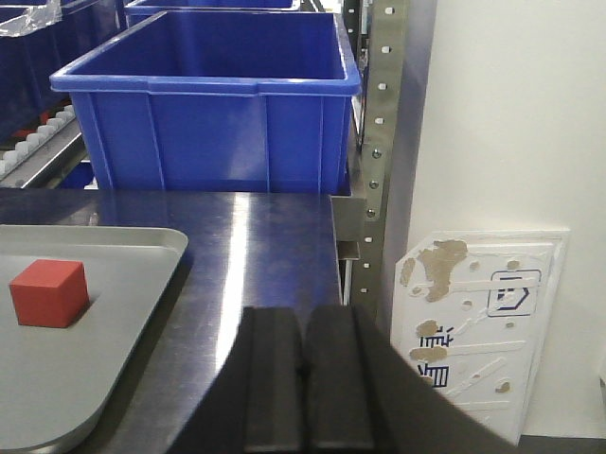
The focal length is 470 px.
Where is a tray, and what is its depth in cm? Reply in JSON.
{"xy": [142, 284], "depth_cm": 38.8}
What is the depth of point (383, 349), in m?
0.095
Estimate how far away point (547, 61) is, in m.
0.728
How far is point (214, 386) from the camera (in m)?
0.086
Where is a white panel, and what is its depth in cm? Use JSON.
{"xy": [483, 321], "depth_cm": 89.4}
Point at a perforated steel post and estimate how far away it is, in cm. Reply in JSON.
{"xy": [379, 142], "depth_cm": 69.8}
